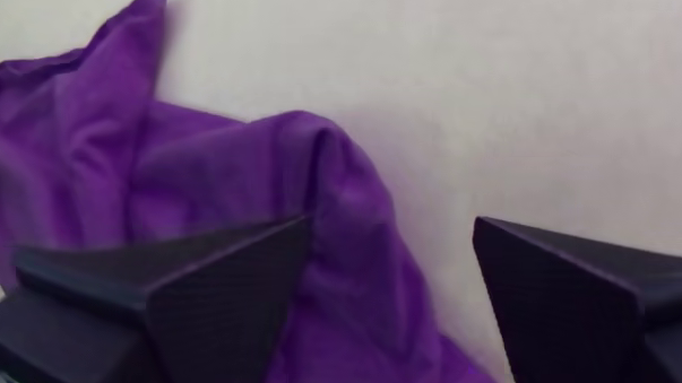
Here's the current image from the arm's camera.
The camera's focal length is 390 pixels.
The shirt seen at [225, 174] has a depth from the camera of 17.5cm.
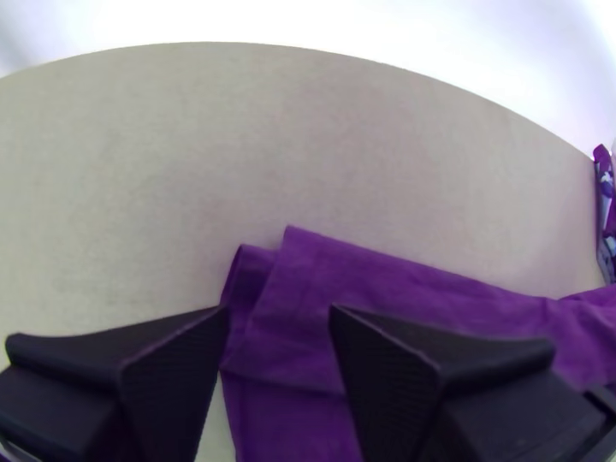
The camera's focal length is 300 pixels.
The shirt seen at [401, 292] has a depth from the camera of 15.2cm.
